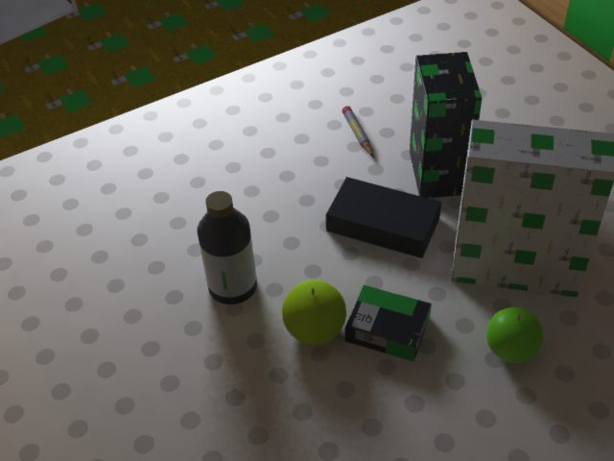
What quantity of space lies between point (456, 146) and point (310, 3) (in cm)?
174.8

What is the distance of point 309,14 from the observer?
269.7cm

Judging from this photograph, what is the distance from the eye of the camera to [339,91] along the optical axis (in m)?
1.334

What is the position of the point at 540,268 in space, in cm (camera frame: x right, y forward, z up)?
(27.7, 103.0, -4.5)

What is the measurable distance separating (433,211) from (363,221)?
91 millimetres

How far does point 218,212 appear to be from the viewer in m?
0.969

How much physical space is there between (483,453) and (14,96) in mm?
1965

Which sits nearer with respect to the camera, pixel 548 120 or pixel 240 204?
pixel 240 204

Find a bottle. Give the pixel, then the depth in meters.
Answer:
(226, 251), 0.995 meters

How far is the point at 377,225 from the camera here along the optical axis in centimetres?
110.4

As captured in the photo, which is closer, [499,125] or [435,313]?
[499,125]

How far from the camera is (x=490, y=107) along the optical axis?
4.255 ft

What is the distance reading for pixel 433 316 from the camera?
3.431 feet

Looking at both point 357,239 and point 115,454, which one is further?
point 357,239

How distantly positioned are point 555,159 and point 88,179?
650 millimetres

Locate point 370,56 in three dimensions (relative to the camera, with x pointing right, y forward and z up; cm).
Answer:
(10.2, 139.0, 27.8)

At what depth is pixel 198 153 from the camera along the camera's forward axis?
1.254 metres

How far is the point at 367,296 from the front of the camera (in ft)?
3.393
